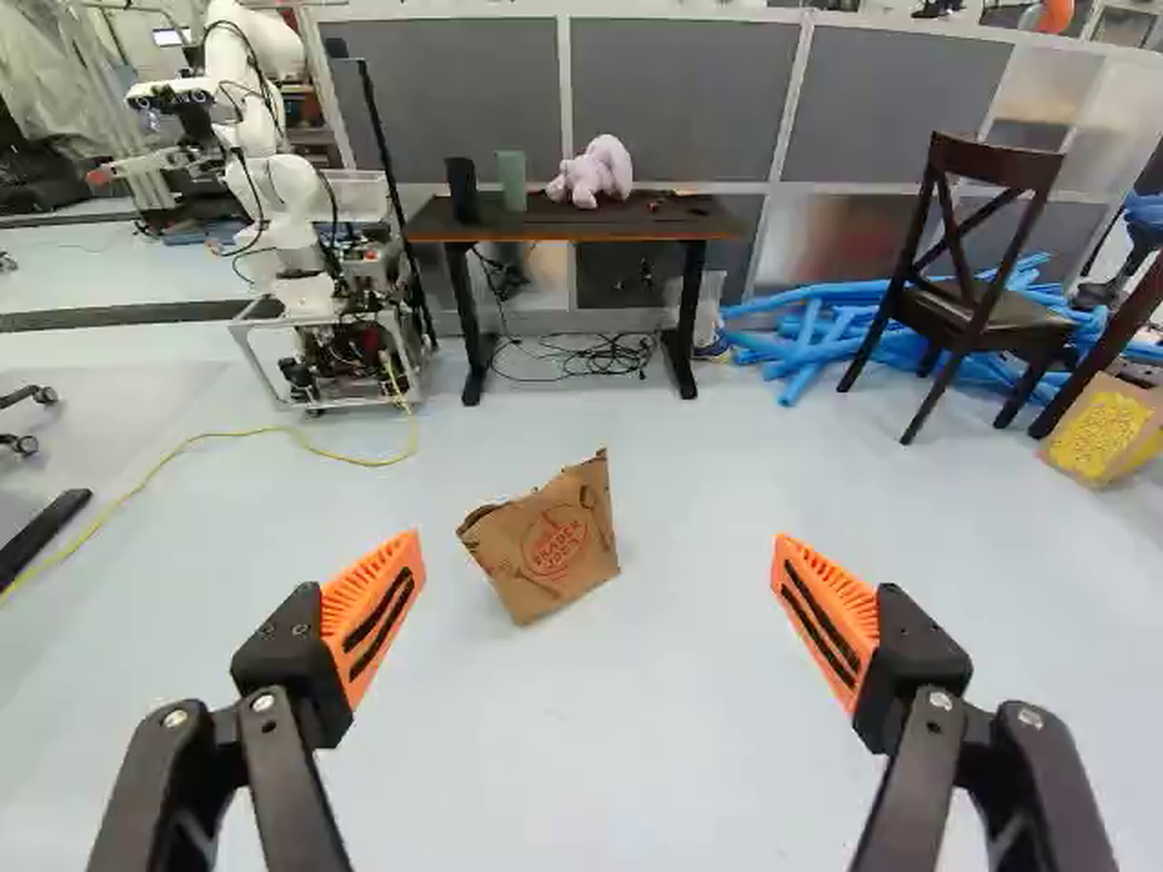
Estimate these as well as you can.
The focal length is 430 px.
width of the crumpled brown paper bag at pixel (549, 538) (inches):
13
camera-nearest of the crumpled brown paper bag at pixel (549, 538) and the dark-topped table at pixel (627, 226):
crumpled brown paper bag
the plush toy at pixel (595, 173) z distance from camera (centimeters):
151
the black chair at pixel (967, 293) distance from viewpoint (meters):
1.31
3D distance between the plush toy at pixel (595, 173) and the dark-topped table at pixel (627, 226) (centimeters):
29
